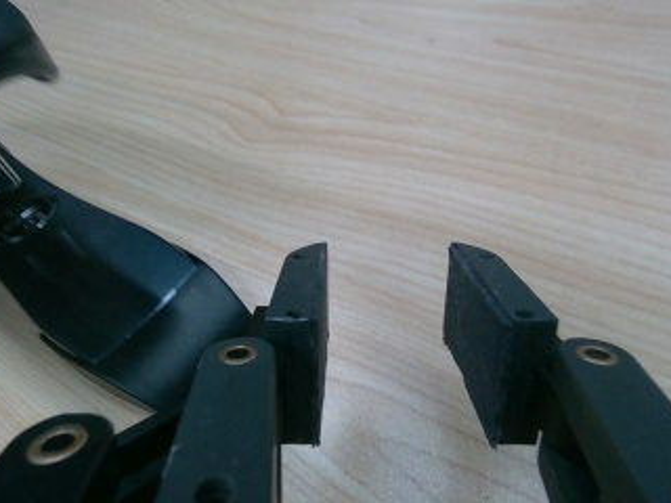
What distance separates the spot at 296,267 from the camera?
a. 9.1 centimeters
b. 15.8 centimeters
a
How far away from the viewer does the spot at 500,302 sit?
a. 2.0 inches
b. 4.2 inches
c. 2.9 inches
c
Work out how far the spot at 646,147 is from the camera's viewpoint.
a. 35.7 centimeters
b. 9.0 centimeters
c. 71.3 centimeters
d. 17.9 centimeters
d
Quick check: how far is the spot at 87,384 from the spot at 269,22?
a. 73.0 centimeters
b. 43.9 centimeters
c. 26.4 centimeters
c
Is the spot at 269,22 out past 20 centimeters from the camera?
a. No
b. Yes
b
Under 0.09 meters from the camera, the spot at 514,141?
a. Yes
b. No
b
